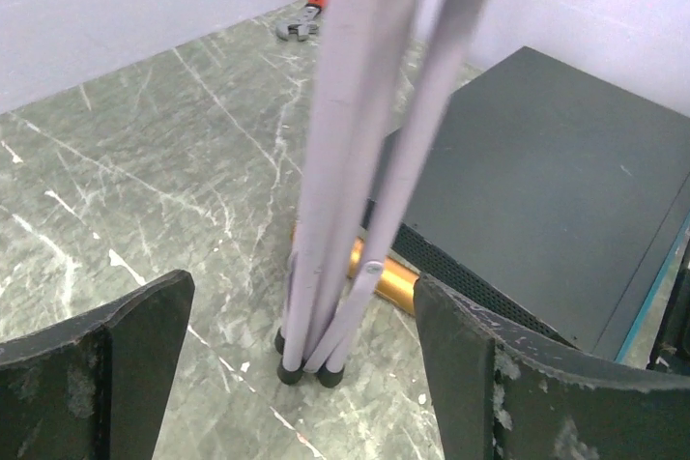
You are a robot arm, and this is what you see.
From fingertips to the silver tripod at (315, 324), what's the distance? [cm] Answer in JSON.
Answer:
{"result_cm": 11.8}
